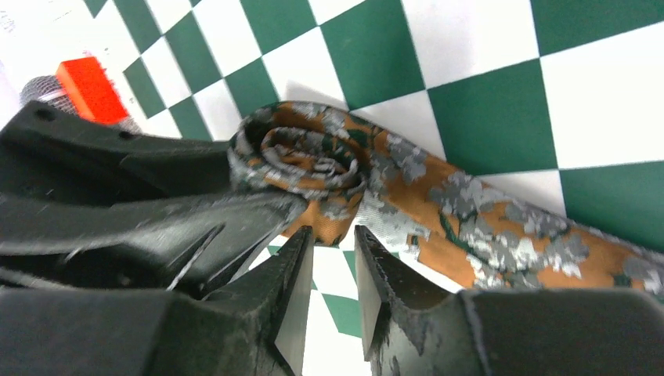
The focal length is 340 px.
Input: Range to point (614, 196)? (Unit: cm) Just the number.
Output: 10.7
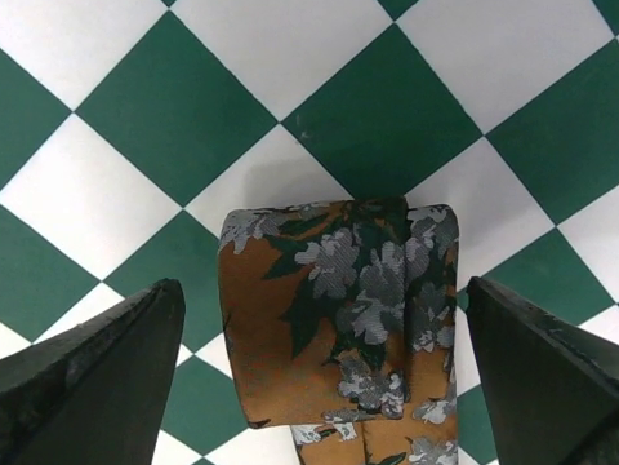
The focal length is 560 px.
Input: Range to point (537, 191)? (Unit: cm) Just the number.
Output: 15.0
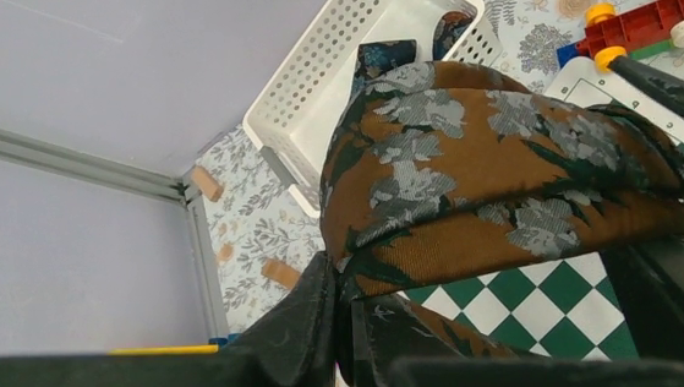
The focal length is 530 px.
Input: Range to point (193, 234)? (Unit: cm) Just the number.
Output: 87.7
